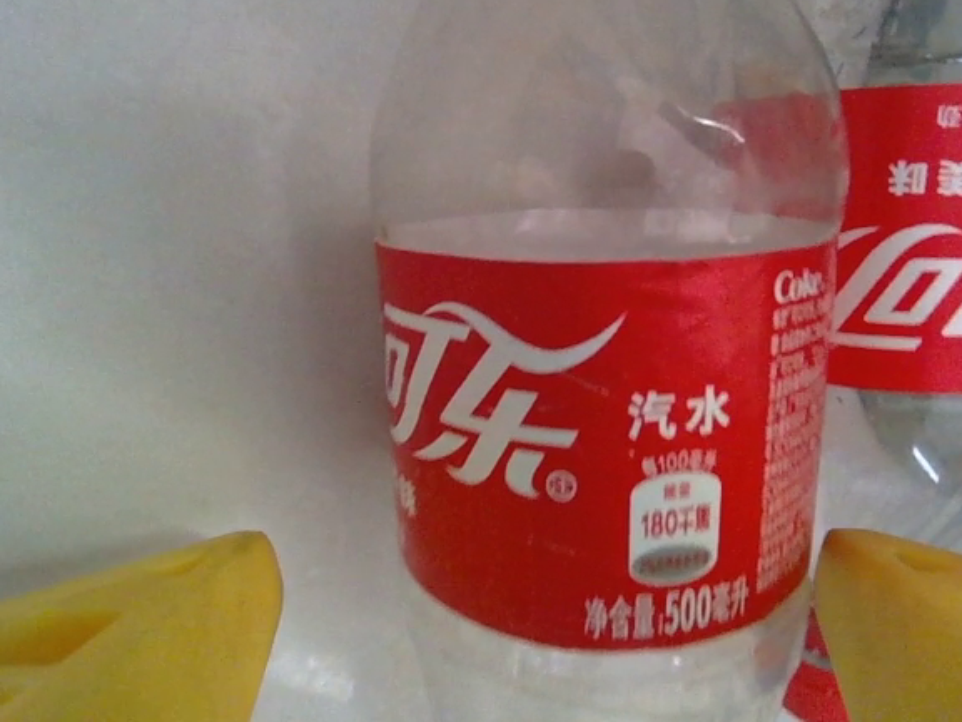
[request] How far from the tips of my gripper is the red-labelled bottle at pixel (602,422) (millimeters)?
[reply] 34 millimeters
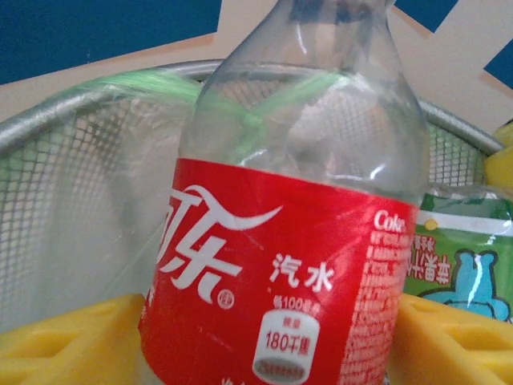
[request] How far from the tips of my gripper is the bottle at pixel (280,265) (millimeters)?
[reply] 37 millimeters
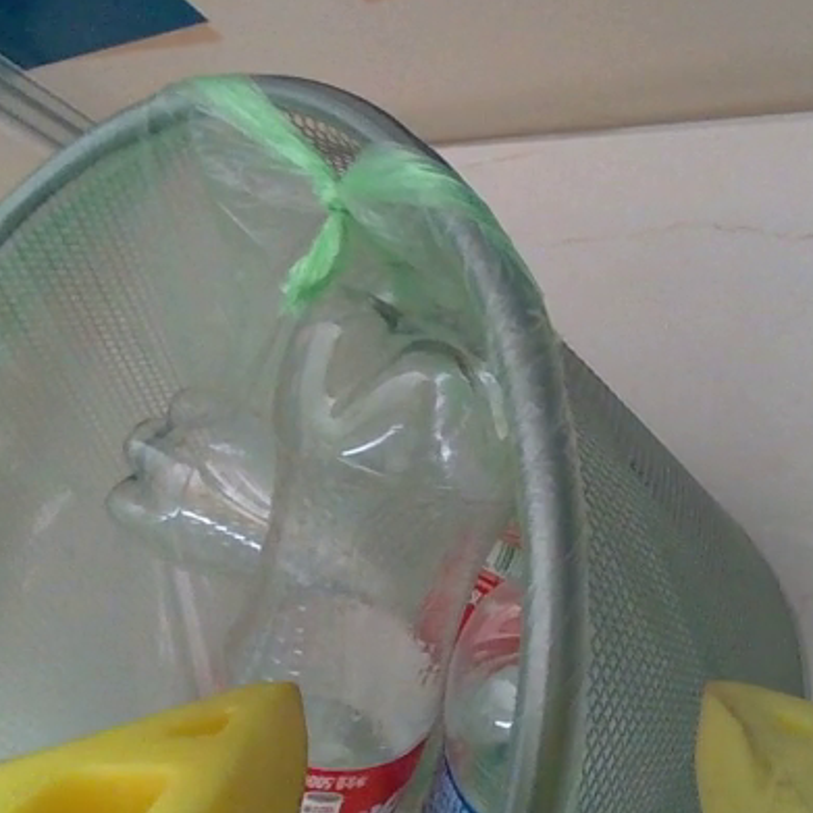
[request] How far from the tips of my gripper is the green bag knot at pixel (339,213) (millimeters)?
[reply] 116 millimeters
